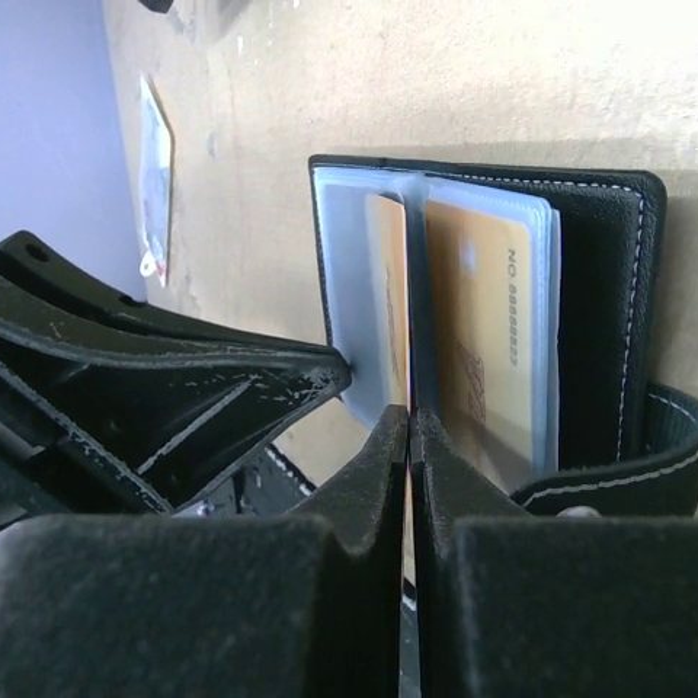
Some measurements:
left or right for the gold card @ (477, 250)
right
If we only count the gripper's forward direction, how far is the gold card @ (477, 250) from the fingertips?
20 millimetres
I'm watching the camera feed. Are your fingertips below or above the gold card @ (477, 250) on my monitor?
below
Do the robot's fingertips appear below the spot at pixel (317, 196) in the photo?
yes
